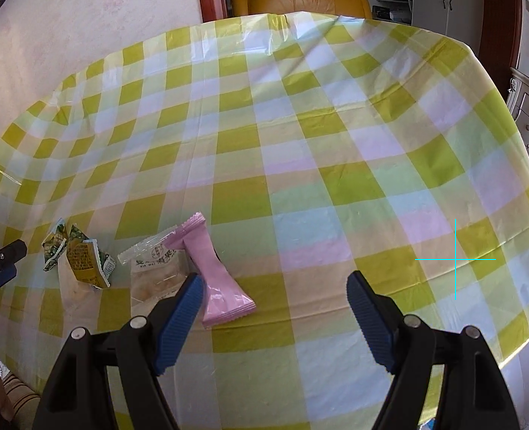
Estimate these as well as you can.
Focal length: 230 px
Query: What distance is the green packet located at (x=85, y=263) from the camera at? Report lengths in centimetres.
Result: approximately 14.7 centimetres
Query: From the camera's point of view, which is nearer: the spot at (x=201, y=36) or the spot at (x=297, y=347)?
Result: the spot at (x=297, y=347)
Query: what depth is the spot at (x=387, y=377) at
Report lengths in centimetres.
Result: approximately 10.7 centimetres
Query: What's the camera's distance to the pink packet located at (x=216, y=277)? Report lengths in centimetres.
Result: approximately 14.8 centimetres
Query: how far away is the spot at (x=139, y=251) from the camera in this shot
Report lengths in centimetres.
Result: approximately 17.7 centimetres
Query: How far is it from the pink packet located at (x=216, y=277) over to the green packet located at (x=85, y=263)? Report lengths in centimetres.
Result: approximately 11.7 centimetres
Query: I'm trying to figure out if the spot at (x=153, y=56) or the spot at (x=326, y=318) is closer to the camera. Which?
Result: the spot at (x=326, y=318)
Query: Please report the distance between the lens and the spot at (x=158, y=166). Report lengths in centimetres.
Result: approximately 27.9 centimetres
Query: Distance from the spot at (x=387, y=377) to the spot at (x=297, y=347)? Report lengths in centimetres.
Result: approximately 6.6 centimetres
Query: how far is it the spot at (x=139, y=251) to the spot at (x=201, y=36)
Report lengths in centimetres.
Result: approximately 45.0 centimetres
